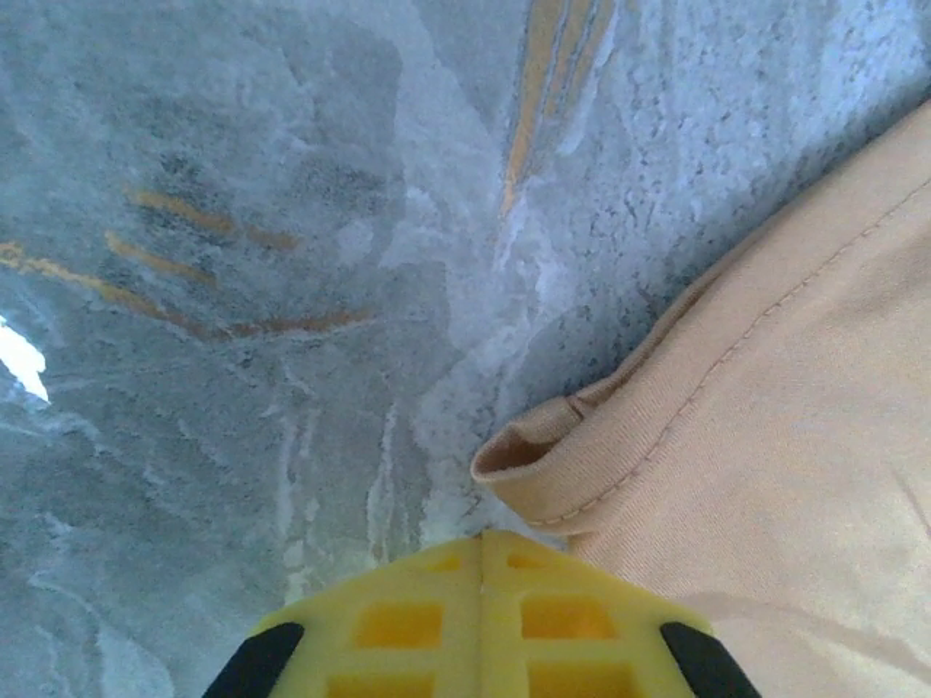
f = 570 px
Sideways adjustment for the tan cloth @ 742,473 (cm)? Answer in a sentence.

It's 4.7 centimetres to the right.

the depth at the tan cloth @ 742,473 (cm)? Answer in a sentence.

The camera is 10.2 centimetres from the tan cloth @ 742,473.

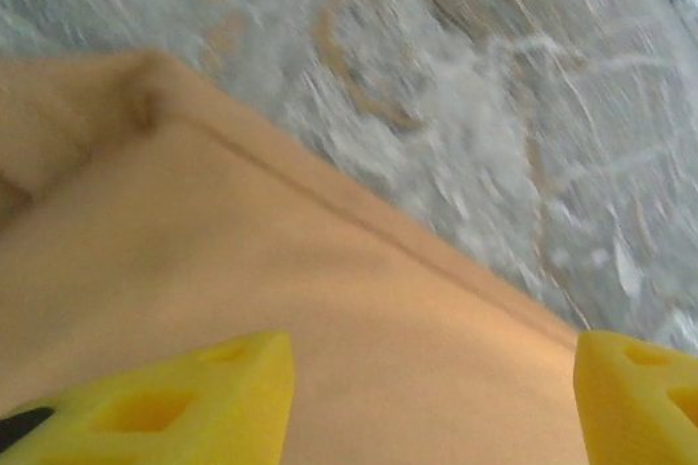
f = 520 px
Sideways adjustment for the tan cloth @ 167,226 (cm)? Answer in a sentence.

It's 5.8 centimetres to the left.

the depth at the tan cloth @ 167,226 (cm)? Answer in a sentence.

The camera is 11.2 centimetres from the tan cloth @ 167,226.

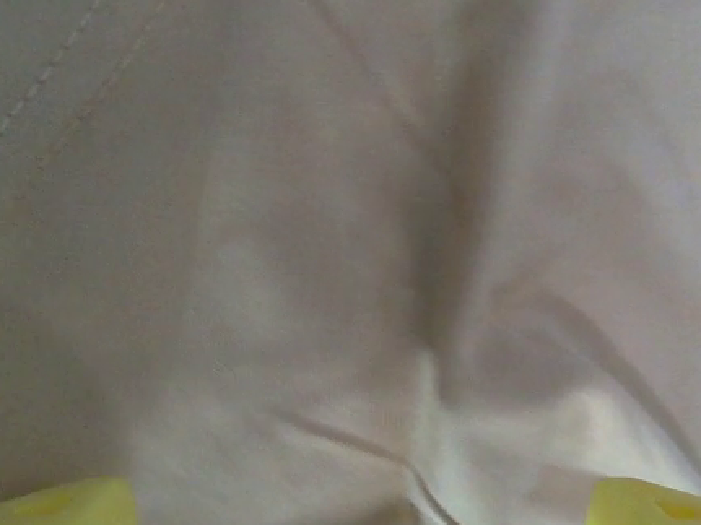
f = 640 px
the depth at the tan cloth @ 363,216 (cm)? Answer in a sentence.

The camera is 10.5 centimetres from the tan cloth @ 363,216.

